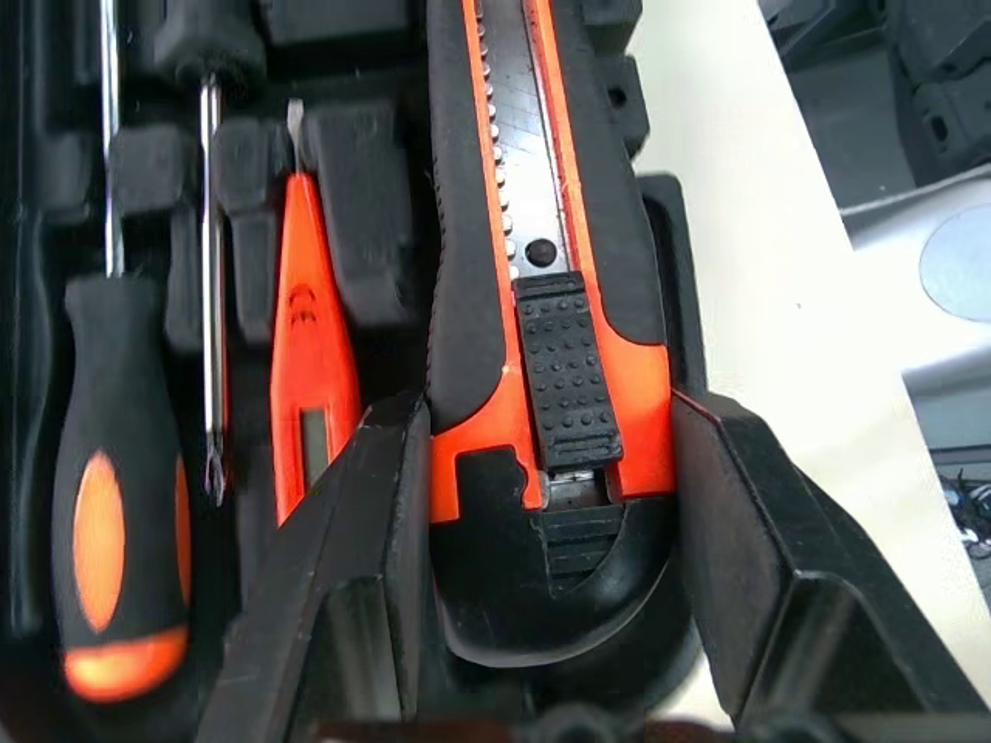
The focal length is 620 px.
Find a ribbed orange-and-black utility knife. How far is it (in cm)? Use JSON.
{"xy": [534, 310], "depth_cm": 10.0}
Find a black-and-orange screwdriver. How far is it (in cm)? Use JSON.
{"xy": [116, 496], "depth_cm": 11.0}
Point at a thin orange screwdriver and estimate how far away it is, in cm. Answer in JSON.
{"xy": [312, 364], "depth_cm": 11.3}
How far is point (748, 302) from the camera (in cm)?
13.9
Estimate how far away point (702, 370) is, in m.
0.099
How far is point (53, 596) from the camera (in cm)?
11.2
